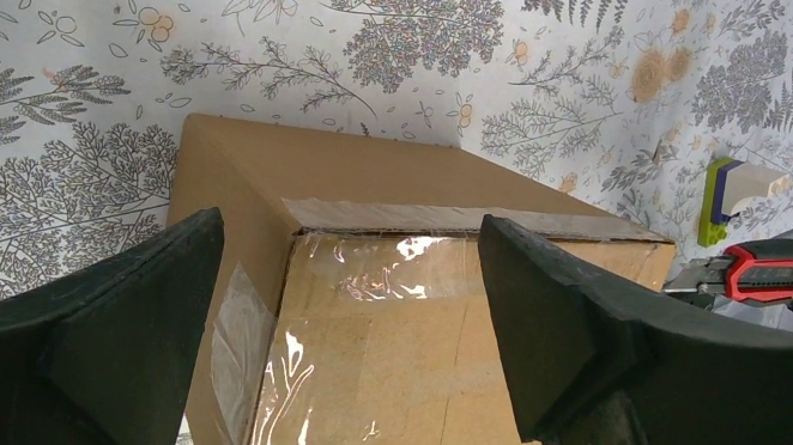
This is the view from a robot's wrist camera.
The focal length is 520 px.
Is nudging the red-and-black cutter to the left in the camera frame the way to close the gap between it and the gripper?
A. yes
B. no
A
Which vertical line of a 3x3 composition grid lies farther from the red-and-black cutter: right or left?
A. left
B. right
A
